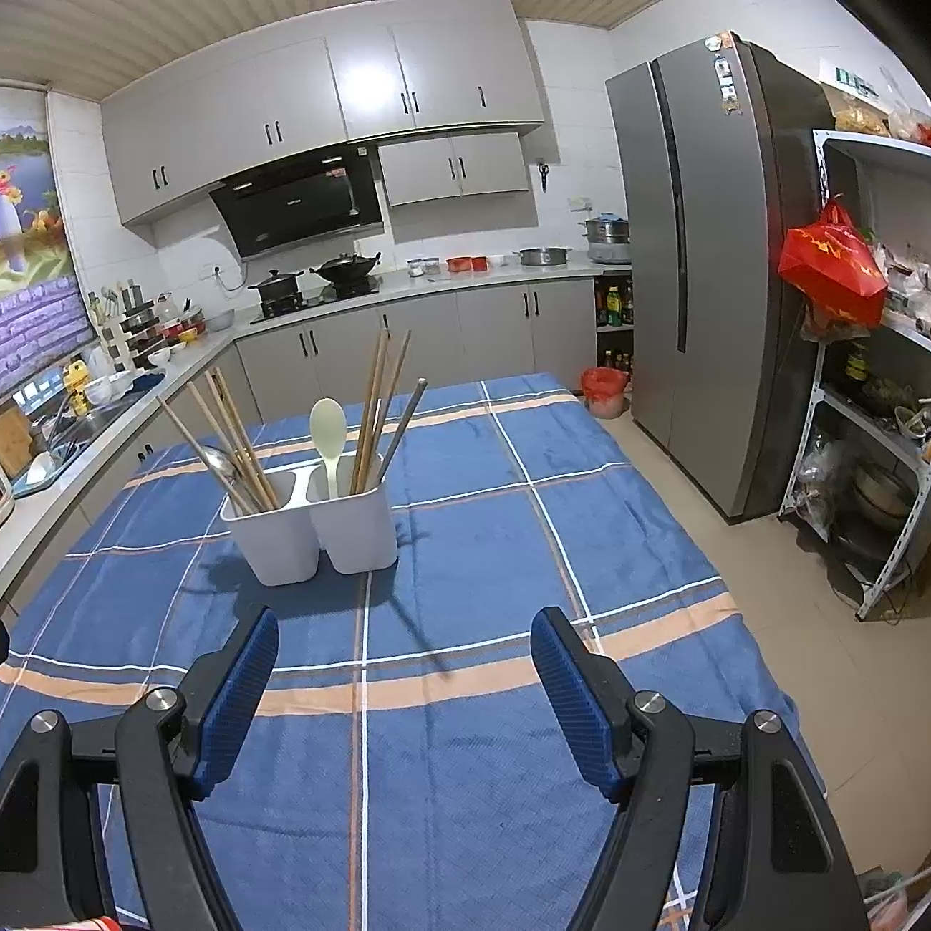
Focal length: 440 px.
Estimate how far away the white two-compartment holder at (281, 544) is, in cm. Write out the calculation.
Actual size ≈ 14.7 cm
Opposite edges: (231, 533), (390, 509)
Apparent size = √((390 - 231)² + (533 - 509)²) = 161 px
Distance = focal length · actual size / apparent size = 440 · 14.7 / 161 = 40.2 cm
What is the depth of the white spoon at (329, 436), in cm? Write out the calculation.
Actual size ≈ 7.9 cm
Opposite edges: (323, 398), (337, 480)
Apparent size = √((337 - 323)² + (480 - 398)²) = 83 px
Distance = focal length · actual size / apparent size = 440 · 7.9 / 83 = 41.9 cm
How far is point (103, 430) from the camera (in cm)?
118.8
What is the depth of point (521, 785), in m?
0.227
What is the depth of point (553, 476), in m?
0.490
